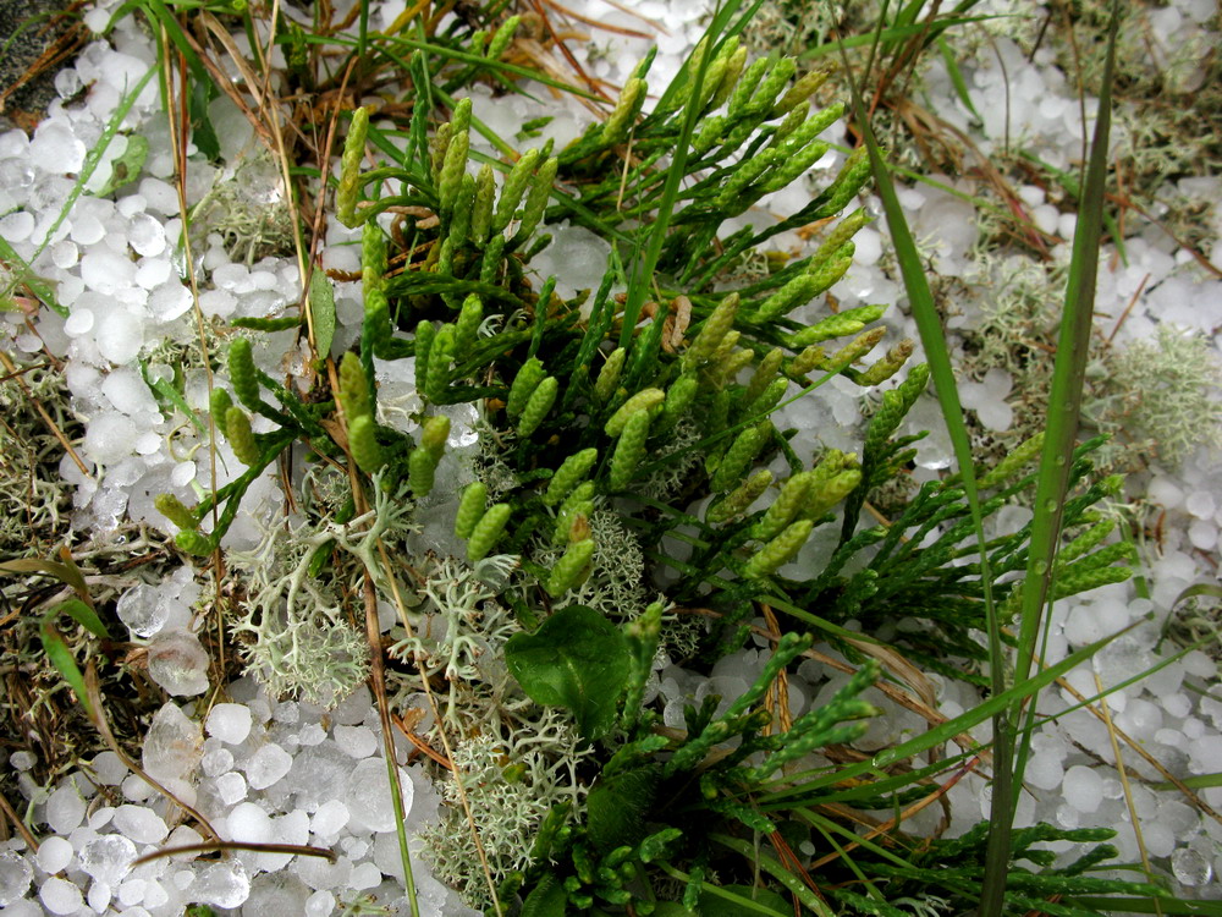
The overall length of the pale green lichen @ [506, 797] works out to 5 centimetres.
